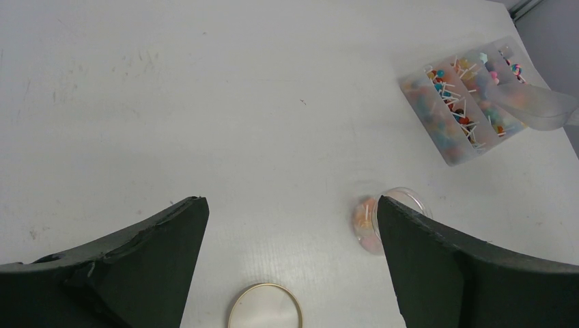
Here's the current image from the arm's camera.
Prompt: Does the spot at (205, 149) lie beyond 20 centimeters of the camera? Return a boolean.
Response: True

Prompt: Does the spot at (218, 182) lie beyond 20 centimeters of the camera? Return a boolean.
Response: True

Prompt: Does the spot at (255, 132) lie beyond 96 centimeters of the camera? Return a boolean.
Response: False

